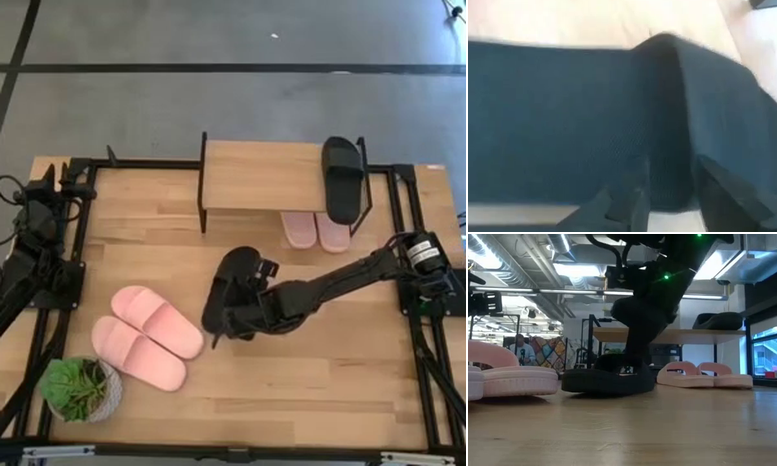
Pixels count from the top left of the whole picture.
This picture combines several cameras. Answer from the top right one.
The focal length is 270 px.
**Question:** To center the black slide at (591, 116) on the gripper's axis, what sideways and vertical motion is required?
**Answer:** Just 4.0 cm left and 1.0 cm up.

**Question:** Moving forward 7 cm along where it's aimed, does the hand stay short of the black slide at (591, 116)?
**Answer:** No.

